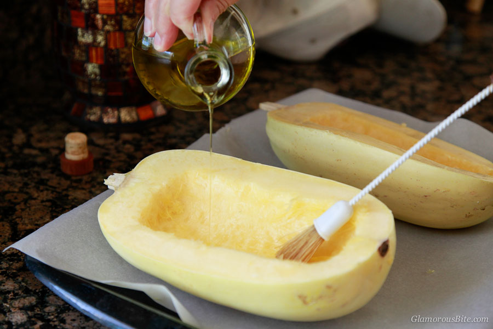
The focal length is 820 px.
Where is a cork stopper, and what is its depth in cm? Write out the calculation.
Location: (76, 155)
Opposite edges: (75, 132), (77, 175)
Span in the image = sqrt((77 - 75)^2 + (175 - 132)^2) = 43 px
Actual span: about 3.7 cm
Depth = focal length * actual span / span in the image = 820 * 3.7 / 43 = 70.6 cm
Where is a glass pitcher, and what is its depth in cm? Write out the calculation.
Location: (198, 63)
Opposite edges: (141, 80), (253, 46)
Span in the image = sqrt((253 - 141)^2 + (80 - 46)^2) = 117 px
Actual span: about 8.8 cm
Depth = focal length * actual span / span in the image = 820 * 8.8 / 117 = 61.7 cm
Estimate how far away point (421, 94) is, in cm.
96.0
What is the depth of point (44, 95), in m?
0.87
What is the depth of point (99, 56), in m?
0.73
